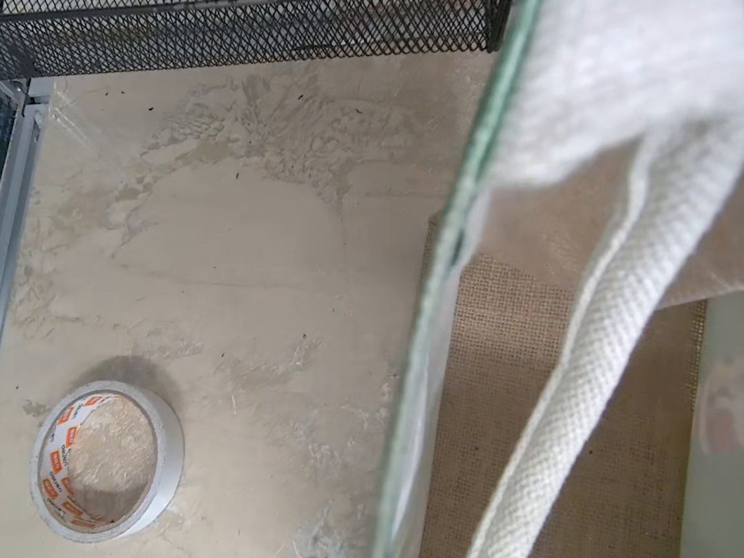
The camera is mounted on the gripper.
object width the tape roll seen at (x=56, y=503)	99 millimeters
